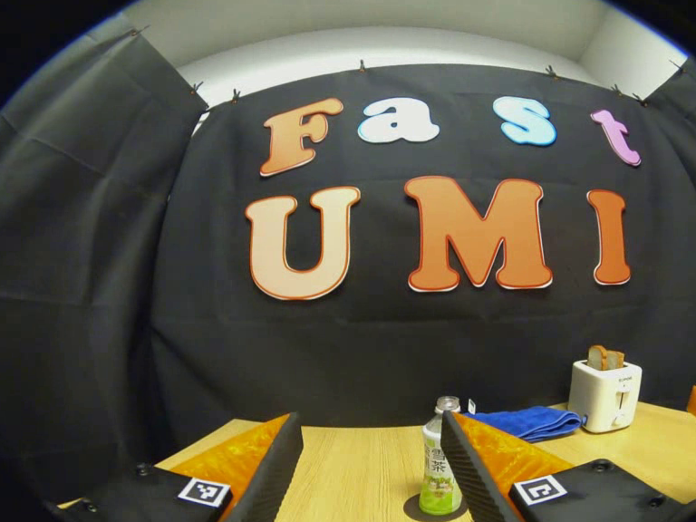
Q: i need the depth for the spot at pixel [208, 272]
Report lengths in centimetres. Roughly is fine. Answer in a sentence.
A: It's roughly 76 centimeters from the lens.
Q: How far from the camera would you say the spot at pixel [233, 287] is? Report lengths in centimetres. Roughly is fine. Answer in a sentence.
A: The camera is 74 centimeters from the spot at pixel [233, 287].
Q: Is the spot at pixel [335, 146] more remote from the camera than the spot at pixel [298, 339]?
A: Yep.
